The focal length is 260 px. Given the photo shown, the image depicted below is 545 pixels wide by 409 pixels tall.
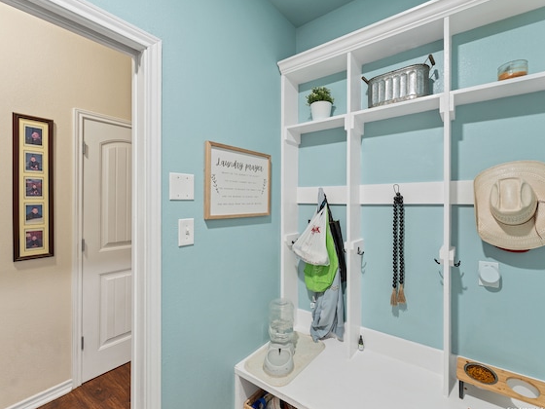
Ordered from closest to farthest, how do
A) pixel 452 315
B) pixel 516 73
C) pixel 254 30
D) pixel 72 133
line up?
pixel 516 73, pixel 452 315, pixel 254 30, pixel 72 133

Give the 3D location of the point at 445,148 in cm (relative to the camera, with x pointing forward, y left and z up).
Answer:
(121, -82, 26)

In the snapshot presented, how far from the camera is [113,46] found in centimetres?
105

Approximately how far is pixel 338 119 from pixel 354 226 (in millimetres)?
654

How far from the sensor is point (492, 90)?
1139 mm

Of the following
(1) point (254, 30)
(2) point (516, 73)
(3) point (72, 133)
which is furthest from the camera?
(3) point (72, 133)

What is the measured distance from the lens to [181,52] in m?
1.21

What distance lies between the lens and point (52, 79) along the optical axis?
1.90m

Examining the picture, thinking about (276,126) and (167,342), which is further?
(276,126)

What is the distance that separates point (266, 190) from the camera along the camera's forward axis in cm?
168

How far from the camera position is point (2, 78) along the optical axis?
1692 millimetres

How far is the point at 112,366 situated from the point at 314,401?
6.38 feet

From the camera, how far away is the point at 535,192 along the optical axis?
3.49 ft

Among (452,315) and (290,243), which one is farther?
(290,243)

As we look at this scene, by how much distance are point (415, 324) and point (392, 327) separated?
129 mm

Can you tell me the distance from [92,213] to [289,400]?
6.46ft

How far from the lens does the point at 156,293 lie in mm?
1121

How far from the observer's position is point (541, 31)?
114 cm

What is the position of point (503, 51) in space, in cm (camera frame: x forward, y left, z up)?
(123, -112, 74)

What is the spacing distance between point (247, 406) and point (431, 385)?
0.97m

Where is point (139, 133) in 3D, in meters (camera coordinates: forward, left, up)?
(1.12, 0.56, 0.30)

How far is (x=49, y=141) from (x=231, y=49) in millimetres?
1486

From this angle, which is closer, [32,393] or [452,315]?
[452,315]
